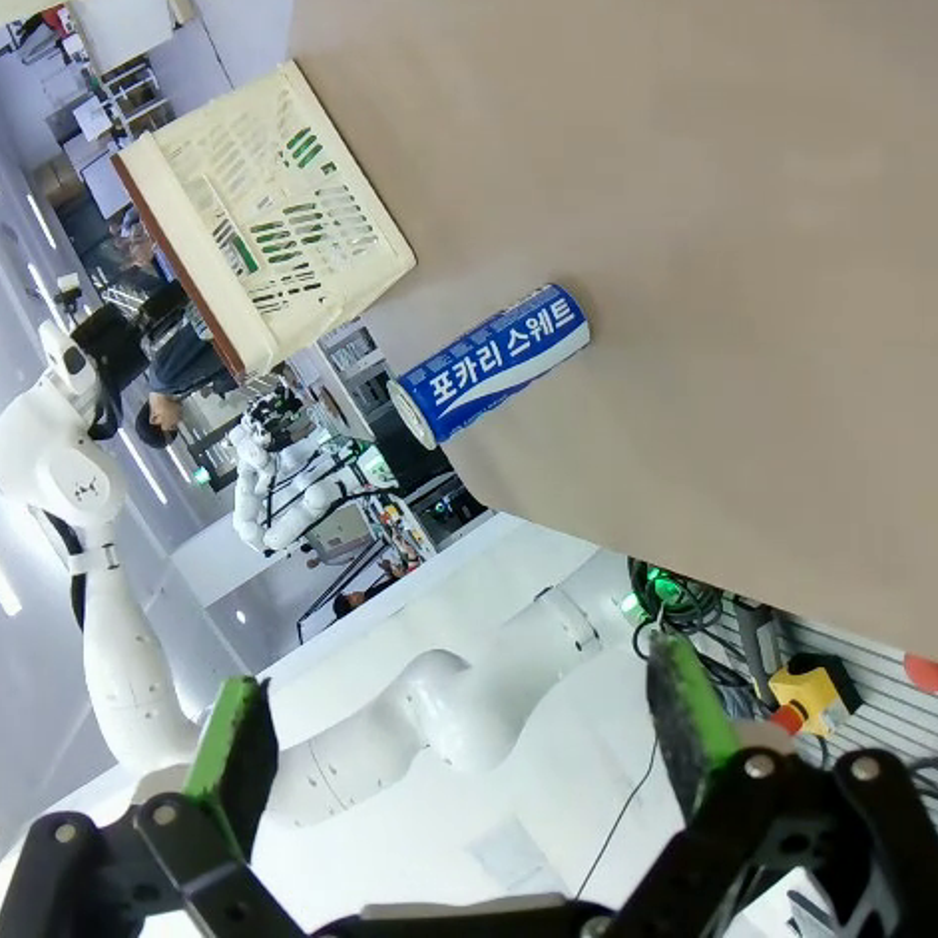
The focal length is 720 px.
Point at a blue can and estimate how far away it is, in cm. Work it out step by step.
Location: (528, 339)
Edge pixels: (471, 331), (511, 393)
Size in pixels = √((511 − 471)² + (393 − 331)²) = 74 px
True size ≈ 4.8 cm
Distance from the camera = focal length × true size / size in pixels = 720 × 4.8 / 74 = 46.7 cm
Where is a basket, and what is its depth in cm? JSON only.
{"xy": [279, 239], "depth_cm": 63.7}
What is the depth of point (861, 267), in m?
0.247
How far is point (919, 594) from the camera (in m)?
0.316
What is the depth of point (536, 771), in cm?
216.1
